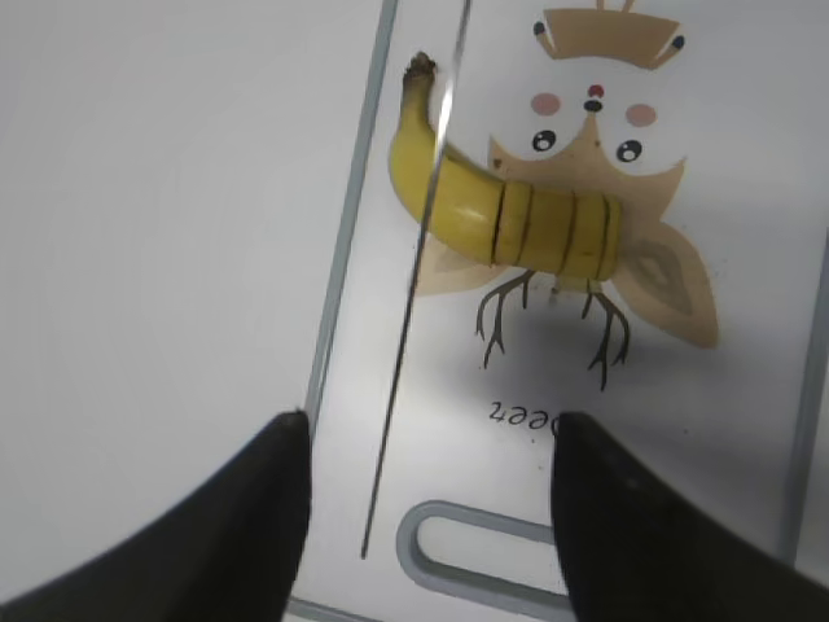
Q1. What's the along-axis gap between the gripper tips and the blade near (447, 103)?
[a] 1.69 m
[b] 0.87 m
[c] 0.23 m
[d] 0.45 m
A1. c

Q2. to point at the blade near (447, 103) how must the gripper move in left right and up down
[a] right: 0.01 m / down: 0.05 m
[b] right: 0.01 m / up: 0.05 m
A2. b

